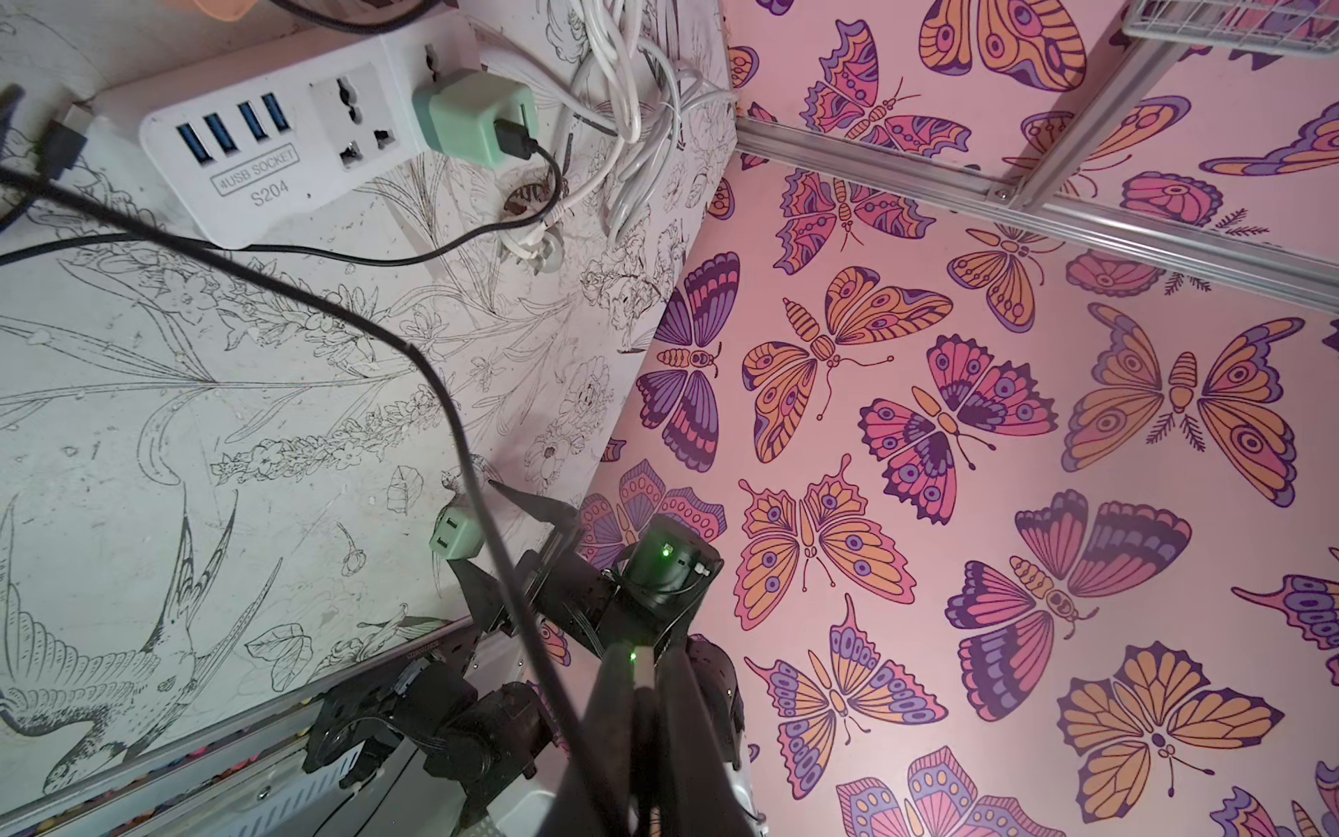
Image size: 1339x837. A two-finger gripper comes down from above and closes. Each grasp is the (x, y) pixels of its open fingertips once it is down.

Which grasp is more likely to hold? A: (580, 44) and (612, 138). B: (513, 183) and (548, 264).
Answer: B

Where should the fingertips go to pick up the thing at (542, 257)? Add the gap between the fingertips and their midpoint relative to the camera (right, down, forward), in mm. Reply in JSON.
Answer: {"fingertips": [[488, 264], [540, 153]], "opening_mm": 88, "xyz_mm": [-100, -141, 352]}

